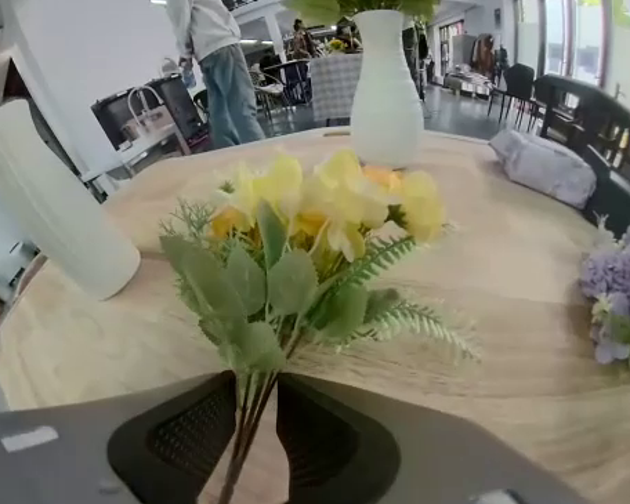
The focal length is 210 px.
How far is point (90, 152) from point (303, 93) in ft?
10.288

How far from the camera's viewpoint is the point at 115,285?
0.182 m

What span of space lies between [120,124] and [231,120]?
1.577m

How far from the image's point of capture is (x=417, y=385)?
126 mm

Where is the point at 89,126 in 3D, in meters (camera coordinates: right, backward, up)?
(-1.836, -1.010, 1.195)

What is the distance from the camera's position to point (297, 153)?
0.398m

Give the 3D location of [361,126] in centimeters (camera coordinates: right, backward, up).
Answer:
(6.8, -27.0, 16.8)

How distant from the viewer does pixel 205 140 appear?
104.51 inches

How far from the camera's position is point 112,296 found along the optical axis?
183 mm

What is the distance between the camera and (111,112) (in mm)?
1300

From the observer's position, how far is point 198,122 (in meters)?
2.482

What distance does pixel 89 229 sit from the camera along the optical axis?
5.80 inches

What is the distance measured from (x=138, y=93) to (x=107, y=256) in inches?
113.41

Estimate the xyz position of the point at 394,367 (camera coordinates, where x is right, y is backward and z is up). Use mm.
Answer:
(56, -129, -75)

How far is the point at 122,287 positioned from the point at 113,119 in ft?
8.353

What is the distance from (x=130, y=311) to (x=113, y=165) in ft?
4.203

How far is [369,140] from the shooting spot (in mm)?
277
